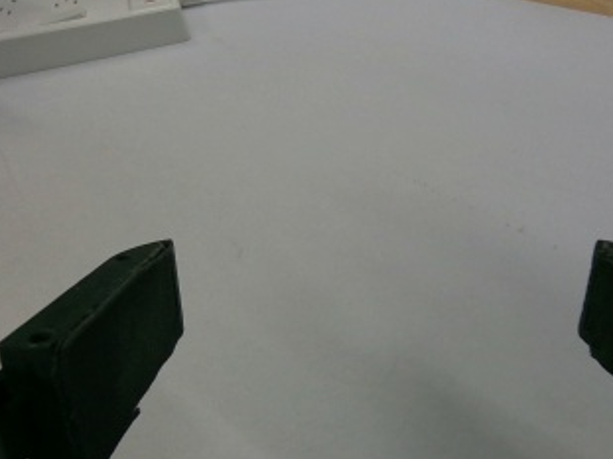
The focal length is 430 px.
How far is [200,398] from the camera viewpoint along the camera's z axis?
0.457ft

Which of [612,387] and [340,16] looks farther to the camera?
[340,16]

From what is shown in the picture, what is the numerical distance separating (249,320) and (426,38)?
0.768 ft

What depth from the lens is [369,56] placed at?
27.7 cm

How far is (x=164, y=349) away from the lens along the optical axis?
8.9 cm

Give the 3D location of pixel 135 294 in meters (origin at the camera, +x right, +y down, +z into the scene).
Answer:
(-0.030, 0.012, 0.078)

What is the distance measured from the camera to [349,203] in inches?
7.47

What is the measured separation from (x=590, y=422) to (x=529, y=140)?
5.40 inches

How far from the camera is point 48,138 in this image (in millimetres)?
246

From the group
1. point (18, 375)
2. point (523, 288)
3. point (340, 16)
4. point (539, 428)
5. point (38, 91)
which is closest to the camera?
point (18, 375)

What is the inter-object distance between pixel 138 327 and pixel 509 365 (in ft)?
0.374

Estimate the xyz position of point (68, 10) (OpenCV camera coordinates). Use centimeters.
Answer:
(-16.4, -15.1, 30.6)

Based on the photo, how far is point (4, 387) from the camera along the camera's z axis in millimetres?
62

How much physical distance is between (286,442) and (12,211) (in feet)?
0.555

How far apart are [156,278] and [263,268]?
87mm

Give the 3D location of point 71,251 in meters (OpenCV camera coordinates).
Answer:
(-0.099, 0.009, 0.188)

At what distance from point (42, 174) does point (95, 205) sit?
44mm

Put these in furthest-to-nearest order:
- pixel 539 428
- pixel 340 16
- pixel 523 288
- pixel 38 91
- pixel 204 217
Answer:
pixel 340 16 → pixel 38 91 → pixel 204 217 → pixel 523 288 → pixel 539 428

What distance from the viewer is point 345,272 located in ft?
0.544

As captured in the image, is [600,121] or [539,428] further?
[600,121]

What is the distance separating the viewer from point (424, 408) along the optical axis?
12.9cm

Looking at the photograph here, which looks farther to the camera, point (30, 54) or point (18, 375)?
point (30, 54)

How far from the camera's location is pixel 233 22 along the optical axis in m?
0.329
